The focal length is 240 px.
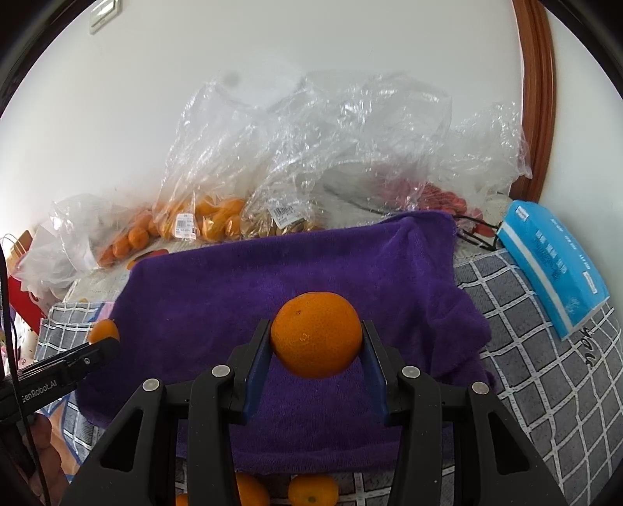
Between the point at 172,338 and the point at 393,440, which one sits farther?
the point at 172,338

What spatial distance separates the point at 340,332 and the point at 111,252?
427mm

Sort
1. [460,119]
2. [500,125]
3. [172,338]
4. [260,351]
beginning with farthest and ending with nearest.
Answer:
[460,119] > [500,125] > [172,338] > [260,351]

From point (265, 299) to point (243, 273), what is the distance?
0.046 meters

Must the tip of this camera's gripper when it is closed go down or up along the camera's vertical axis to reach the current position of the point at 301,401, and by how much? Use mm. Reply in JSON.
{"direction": "down", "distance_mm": 60}

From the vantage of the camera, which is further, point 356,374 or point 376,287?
point 376,287

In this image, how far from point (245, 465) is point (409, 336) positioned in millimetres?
152

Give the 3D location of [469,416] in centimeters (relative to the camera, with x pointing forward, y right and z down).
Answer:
(5.2, 4.7, 4.7)

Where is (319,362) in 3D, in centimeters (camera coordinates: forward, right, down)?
(9.1, 0.1, 3.9)

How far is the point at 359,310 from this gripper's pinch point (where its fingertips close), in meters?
0.082

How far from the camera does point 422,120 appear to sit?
0.557 ft

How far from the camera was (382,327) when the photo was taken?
188 mm

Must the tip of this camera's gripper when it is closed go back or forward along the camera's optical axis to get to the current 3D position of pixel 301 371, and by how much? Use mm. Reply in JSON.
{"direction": "back", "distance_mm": 35}

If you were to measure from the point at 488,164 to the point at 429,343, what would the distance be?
0.947 ft

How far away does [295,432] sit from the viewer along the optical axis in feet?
0.441

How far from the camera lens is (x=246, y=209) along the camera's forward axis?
275 mm

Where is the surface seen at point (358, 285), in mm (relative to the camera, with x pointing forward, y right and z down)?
(223, 39, 19)

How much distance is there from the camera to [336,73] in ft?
0.881

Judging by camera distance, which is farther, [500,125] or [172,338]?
[500,125]

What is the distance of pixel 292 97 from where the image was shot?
11.10 inches

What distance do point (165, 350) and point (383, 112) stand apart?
286mm

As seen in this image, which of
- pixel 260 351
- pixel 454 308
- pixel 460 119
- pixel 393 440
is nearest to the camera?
pixel 260 351

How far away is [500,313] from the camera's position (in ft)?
0.574

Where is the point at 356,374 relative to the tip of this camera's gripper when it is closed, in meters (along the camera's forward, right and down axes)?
(0.030, 0.028, 0.042)

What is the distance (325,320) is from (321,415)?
9.2 cm

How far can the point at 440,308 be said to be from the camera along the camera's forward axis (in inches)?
6.37

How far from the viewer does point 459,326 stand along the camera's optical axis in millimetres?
138
